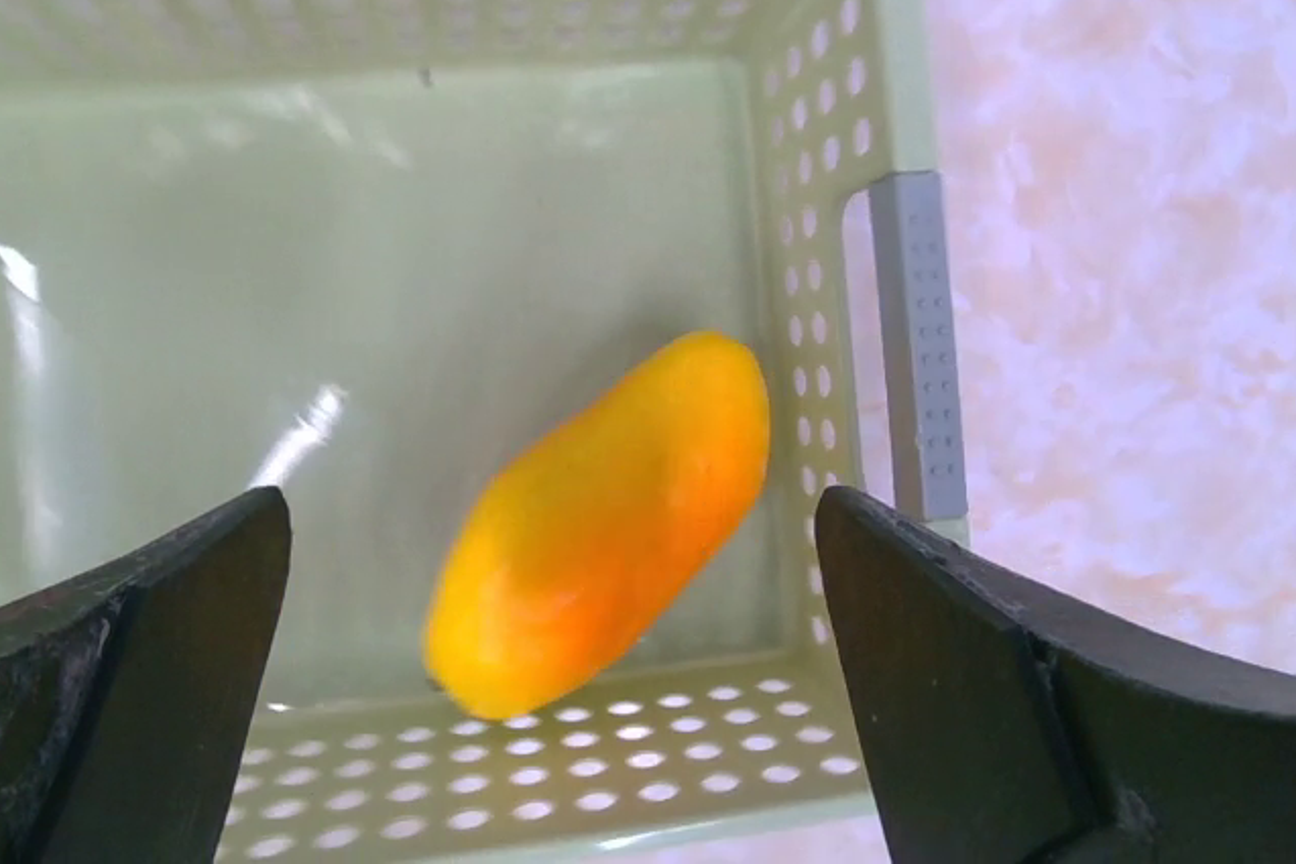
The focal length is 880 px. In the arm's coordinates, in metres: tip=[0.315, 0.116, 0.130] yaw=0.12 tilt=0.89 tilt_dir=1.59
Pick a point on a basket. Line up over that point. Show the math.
Basket: pixel (218, 204)
Going straight down, the gripper lands at: (516, 465)
Gap right in the picture ~ -0.087 m
Gap up in the picture ~ 0.075 m
Picture right, in the arm's axes = (cos(yaw), sin(yaw)) = (cos(0.12), sin(0.12)) = (0.993, 0.120)
Picture up, in the arm's axes = (-sin(yaw), cos(yaw)) = (-0.120, 0.993)
Move = gap right * picture right + gap up * picture up = -0.087 * (0.993, 0.120) + 0.075 * (-0.120, 0.993) = (-0.095, 0.064) m
Goal = tip + move = (0.315, 0.116) + (-0.095, 0.064) = (0.220, 0.180) m
Length of the move = sqrt((-0.095)**2 + 0.064**2) = 0.115 m
Already lined up (within 0.02 m)? 0.115 >= 0.02, so no
